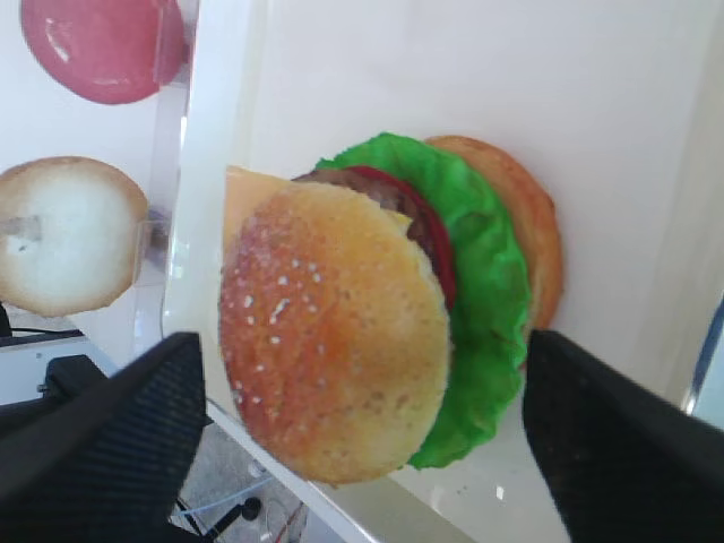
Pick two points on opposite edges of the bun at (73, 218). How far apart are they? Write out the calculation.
True span ≈ 9.0 cm
Edge pixels: (73, 157), (73, 312)
Span in pixels = 312 − 157 = 155 px
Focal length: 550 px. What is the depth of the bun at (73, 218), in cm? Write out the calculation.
Distance = focal length × true span / span in pixels = 550 × 9.0 / 155 = 31.9 cm
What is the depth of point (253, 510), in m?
1.726
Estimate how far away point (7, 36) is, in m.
0.526
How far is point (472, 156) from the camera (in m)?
0.186
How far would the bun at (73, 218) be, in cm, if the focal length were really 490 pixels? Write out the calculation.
Distance = focal length × true span / span in pixels = 490 × 9.0 / 155 = 28.5 cm
